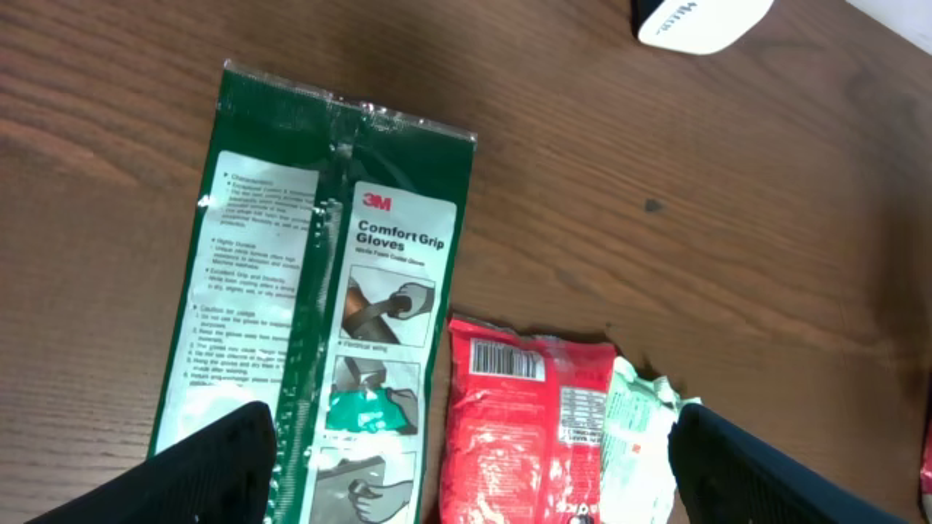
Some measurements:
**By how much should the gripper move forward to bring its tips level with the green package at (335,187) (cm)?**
around 17.5 centimeters

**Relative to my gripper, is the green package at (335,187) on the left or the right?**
left

